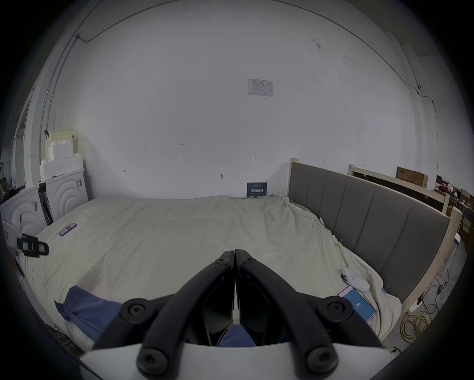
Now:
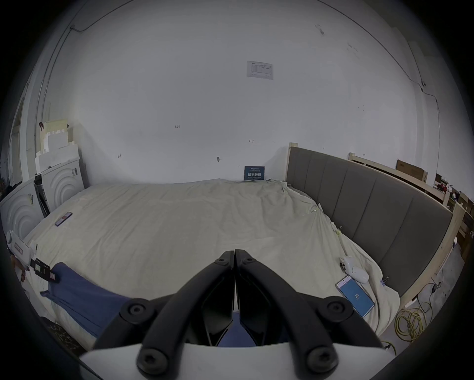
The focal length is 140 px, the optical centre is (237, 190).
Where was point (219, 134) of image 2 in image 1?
[222, 151]
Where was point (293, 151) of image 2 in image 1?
[294, 167]
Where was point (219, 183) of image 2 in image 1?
[223, 200]
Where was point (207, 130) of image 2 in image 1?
[210, 147]
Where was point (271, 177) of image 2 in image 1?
[273, 192]
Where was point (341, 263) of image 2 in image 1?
[342, 275]
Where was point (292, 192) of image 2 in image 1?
[294, 207]
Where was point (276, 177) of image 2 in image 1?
[278, 192]
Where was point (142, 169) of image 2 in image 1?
[146, 185]
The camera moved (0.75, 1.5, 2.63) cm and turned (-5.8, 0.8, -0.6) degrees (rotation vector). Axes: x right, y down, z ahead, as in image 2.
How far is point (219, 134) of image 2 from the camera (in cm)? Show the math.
Same point in image 1: (222, 151)
Lens distortion: small
Corrected for the turn = (222, 151) rotated by (5.8, -0.8, 0.6) degrees = (220, 135)
Disparity in x = 220 - 219 = 1 px, too small to triangulate
Depth ≈ 107.1 cm
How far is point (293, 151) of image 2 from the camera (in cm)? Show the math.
Same point in image 1: (294, 167)
Lens distortion: small
Corrected for the turn = (294, 167) rotated by (5.8, -0.8, 0.6) degrees = (293, 153)
Disparity in y = 153 - 151 = 2 px, too small to triangulate
Depth ≈ 101.1 cm
